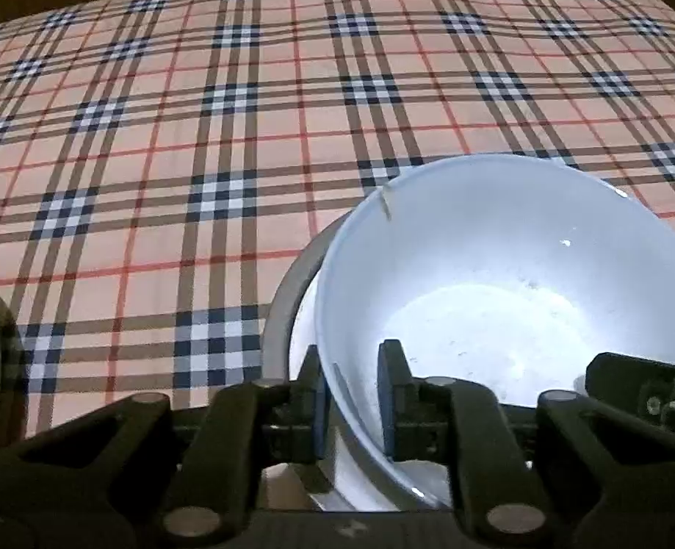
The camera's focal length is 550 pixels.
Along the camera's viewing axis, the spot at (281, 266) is 26 centimetres out.
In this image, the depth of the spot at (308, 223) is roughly 28 centimetres.
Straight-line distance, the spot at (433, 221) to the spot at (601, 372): 7 centimetres.
